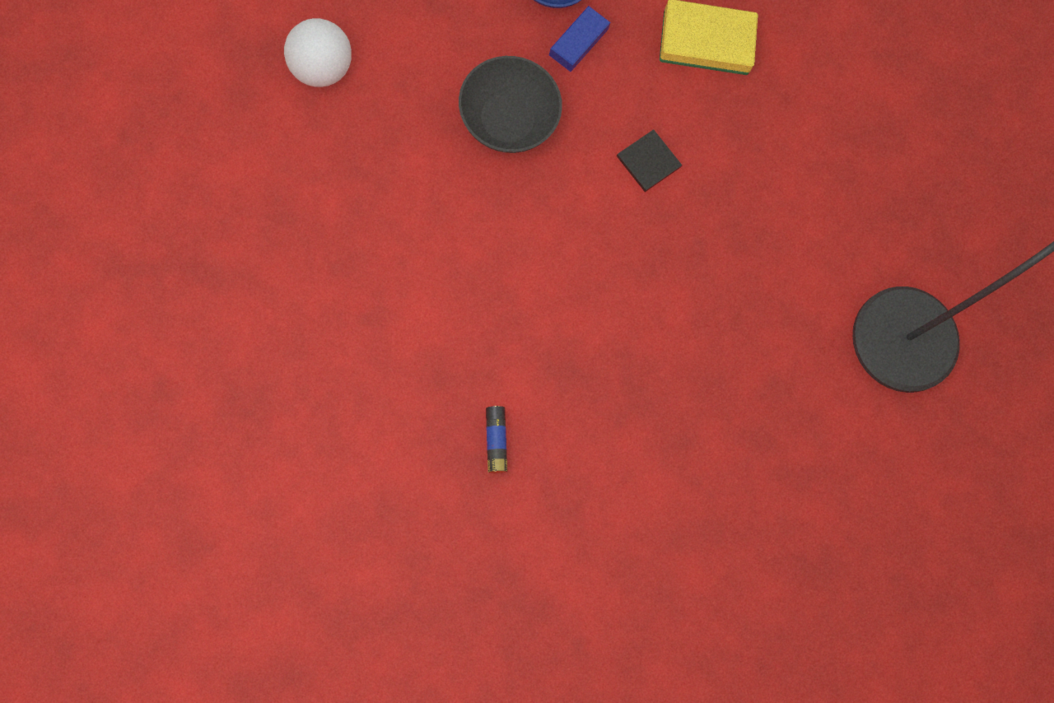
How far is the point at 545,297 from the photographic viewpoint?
1252 mm

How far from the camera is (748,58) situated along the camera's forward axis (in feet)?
4.31

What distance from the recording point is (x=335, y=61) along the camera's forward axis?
1.23 m

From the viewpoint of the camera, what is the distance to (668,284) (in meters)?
1.27

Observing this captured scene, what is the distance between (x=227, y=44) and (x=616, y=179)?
18.67 inches

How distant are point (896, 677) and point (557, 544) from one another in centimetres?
38.9

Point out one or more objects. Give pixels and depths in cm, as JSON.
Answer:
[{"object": "tile", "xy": [649, 160], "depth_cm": 129.4}, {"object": "battery", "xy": [496, 439], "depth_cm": 118.9}]

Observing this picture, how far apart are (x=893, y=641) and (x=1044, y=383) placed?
1.154ft

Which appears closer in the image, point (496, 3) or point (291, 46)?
point (291, 46)

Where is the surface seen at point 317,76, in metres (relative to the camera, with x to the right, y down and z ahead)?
(-0.232, -0.304, 1.233)

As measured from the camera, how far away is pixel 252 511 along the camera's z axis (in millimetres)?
1169

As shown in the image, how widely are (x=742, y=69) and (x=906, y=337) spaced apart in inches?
14.53

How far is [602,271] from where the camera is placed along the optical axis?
1.26 metres

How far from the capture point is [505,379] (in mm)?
1226

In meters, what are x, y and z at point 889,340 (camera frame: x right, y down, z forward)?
(0.410, -0.013, 1.259)

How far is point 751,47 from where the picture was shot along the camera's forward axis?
4.326 ft

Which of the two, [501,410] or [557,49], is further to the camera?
[557,49]
